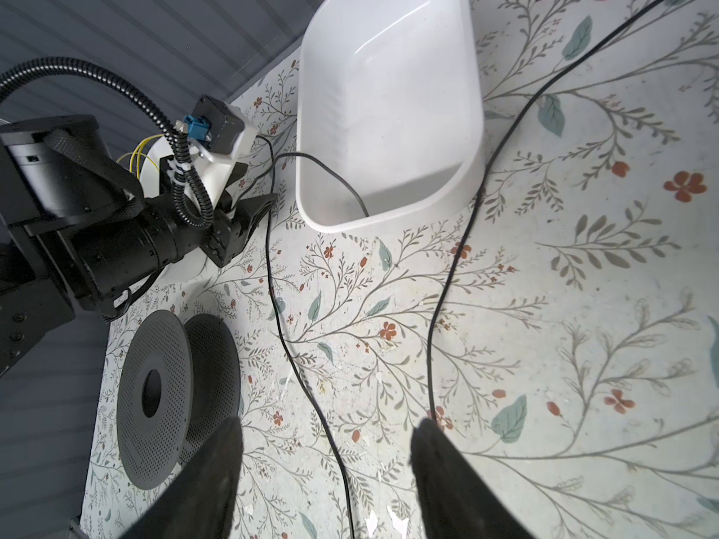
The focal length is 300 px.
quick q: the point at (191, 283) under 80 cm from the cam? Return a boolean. true
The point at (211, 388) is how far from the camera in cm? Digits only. 39.8
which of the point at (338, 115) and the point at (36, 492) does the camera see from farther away point at (36, 492)
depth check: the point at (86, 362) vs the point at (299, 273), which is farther point at (86, 362)
